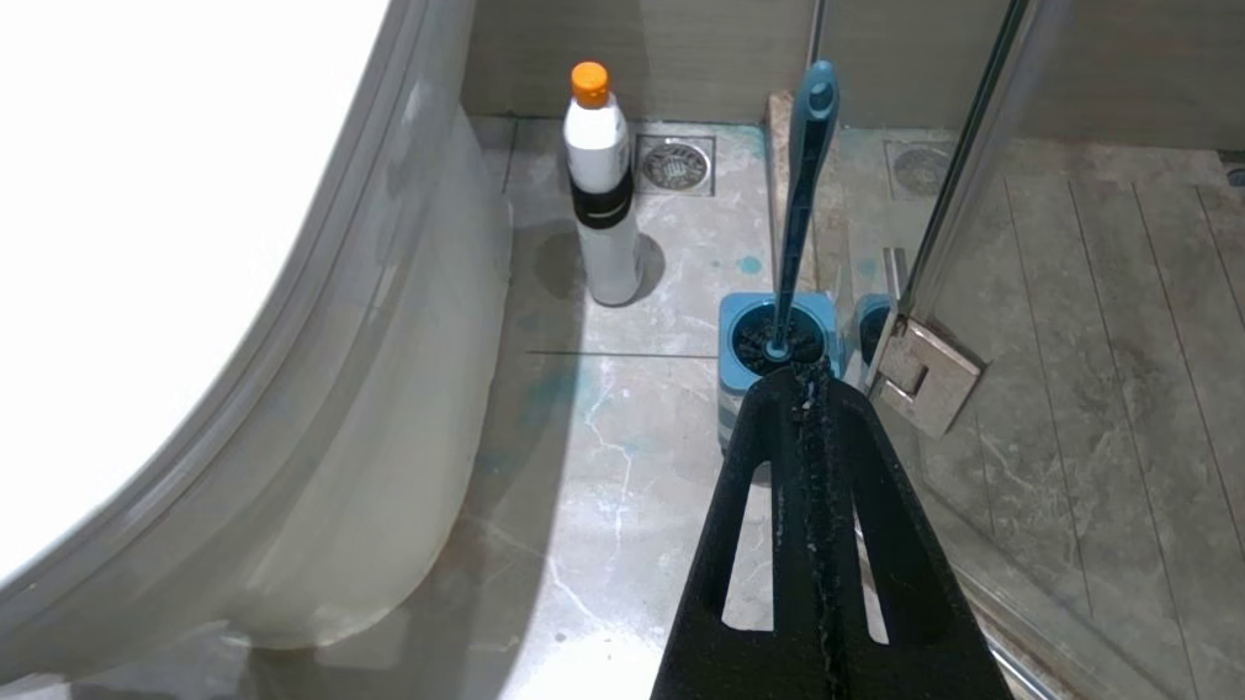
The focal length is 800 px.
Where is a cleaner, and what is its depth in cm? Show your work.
Position in the image: (593, 122)
Endpoints: (571, 187), (633, 179)
Apparent size = sqrt((633 - 571)^2 + (187 - 179)^2) = 63 px
Physical size: about 5.6 cm
Depth = focal length * physical size / apparent size = 800 * 5.6 / 63 = 71.1 cm
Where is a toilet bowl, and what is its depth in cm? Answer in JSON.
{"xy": [221, 205], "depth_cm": 34.1}
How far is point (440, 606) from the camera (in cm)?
66.1
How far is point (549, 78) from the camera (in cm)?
92.9
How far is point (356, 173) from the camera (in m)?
0.378
